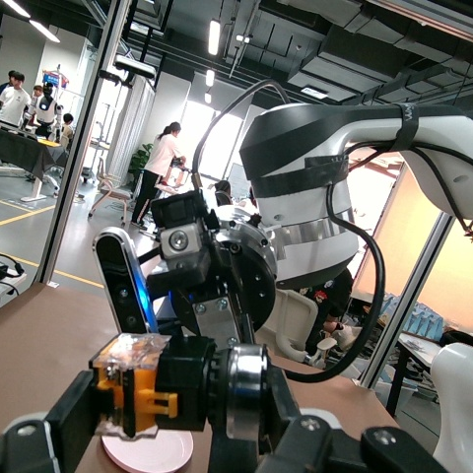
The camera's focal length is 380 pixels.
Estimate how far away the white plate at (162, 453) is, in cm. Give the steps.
Actual span: about 16.7 cm
Opposite edges: (106, 451), (192, 451)
Span in the image = 192 - 106 = 86 px
Distance = focal length * actual span / span in the image = 380 * 16.7 / 86 = 73.8 cm
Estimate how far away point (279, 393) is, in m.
0.13
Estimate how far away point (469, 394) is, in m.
0.65
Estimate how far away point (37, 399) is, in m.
0.76
